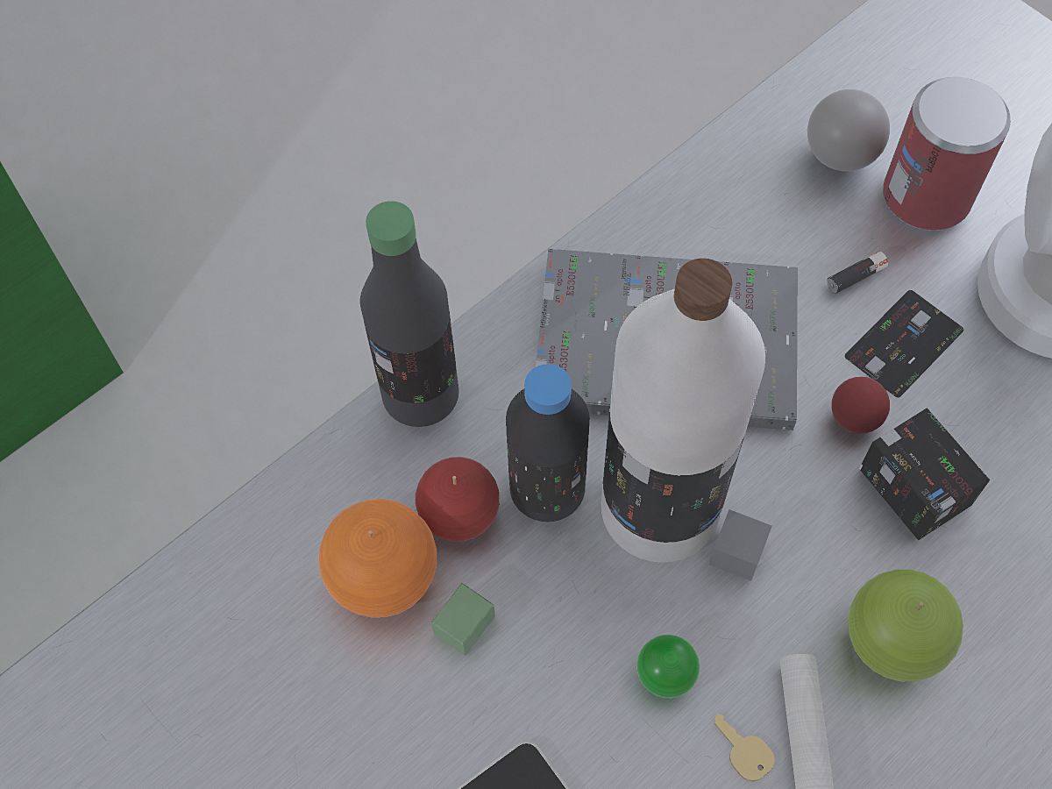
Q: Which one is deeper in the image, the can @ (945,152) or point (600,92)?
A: point (600,92)
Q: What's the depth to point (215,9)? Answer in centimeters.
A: 247.8 cm
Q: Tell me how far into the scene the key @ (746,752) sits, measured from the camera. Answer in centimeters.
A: 91.2 cm
